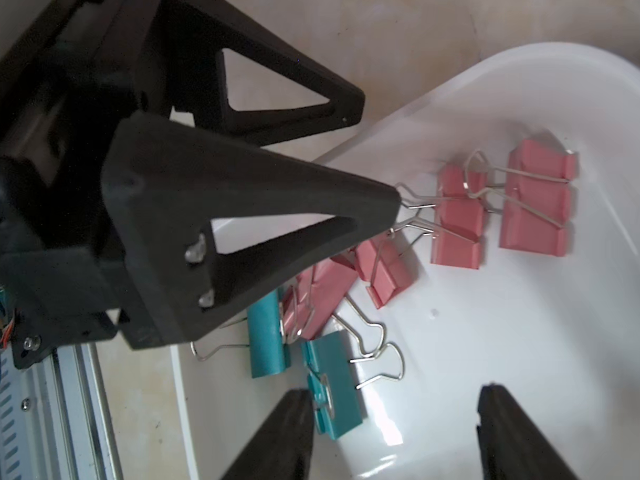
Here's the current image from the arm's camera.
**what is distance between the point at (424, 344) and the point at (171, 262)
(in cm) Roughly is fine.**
15

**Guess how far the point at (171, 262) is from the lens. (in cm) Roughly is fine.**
10

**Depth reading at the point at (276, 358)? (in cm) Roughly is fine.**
22

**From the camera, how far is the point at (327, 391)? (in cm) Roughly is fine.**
21

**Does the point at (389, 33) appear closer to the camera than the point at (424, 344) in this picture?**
No.

